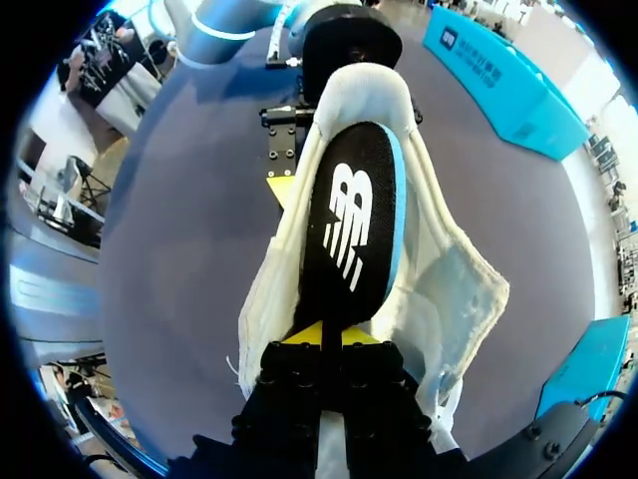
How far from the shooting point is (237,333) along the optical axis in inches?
6.11

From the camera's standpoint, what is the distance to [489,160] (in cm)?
21.5

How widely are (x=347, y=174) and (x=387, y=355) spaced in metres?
0.083

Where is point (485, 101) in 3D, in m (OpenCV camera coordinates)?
(0.266, -0.251, 0.226)

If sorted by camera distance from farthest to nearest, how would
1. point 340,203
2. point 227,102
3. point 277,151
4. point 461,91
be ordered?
point 461,91
point 227,102
point 277,151
point 340,203

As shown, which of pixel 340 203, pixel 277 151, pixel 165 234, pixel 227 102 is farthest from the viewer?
pixel 227 102

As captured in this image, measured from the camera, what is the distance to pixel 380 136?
7.9 cm

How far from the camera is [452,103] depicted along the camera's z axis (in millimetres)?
241

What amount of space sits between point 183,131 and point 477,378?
0.475m

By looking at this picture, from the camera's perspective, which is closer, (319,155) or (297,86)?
(319,155)

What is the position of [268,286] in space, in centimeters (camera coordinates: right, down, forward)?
(-2.9, 1.9, 9.1)

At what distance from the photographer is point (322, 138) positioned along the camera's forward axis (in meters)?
0.107

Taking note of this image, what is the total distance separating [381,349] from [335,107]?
0.392 ft

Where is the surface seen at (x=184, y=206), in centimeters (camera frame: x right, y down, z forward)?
(-15.8, -4.2, 18.1)

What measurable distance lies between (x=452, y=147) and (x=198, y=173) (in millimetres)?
305

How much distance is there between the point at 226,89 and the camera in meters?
0.230

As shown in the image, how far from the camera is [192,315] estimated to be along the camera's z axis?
156mm

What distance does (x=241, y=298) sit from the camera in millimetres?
163

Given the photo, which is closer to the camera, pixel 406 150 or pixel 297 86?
pixel 406 150

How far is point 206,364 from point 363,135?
8.46 inches

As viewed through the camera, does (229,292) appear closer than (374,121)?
No

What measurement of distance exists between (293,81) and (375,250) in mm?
293

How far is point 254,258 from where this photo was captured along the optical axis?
0.562ft
